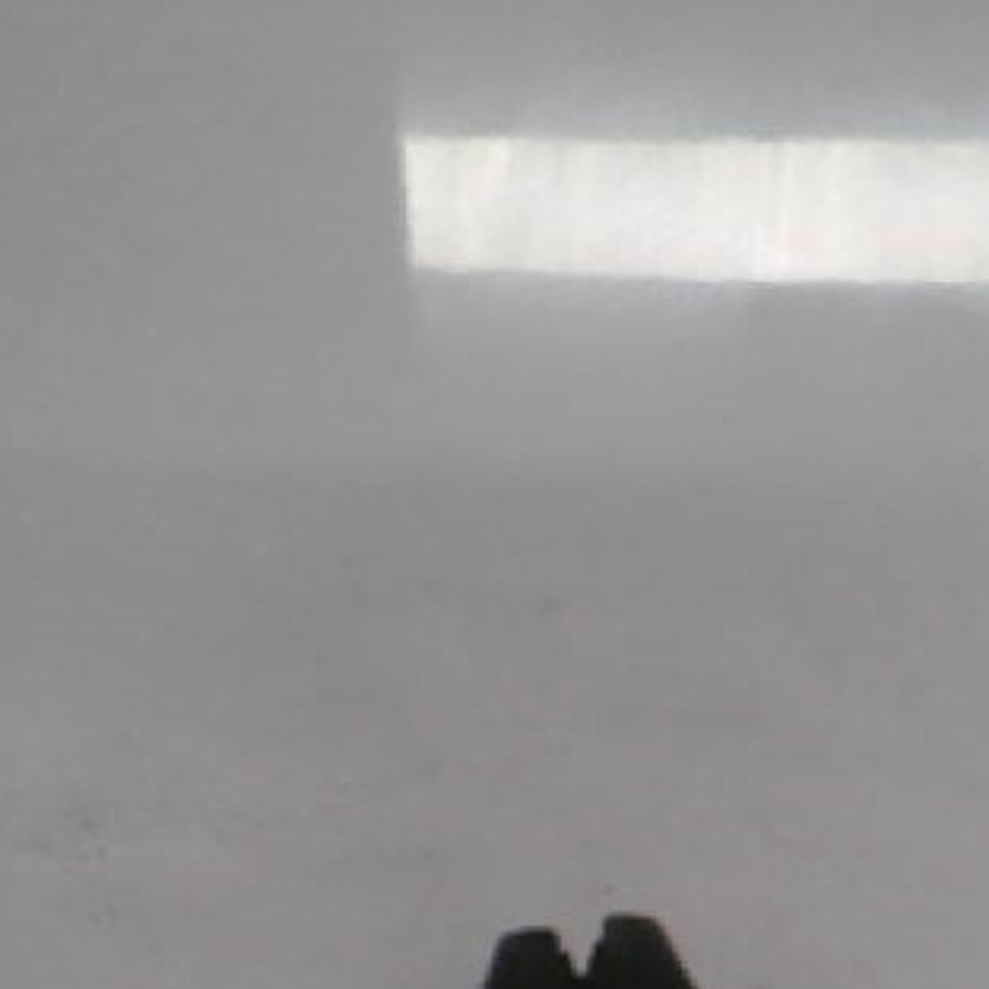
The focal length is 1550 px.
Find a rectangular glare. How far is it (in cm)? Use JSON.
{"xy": [876, 217], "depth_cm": 16.6}
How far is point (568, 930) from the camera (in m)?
0.17
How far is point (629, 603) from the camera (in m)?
0.16
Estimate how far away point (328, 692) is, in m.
0.17
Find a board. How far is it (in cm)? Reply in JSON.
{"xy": [36, 527], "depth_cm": 17.2}
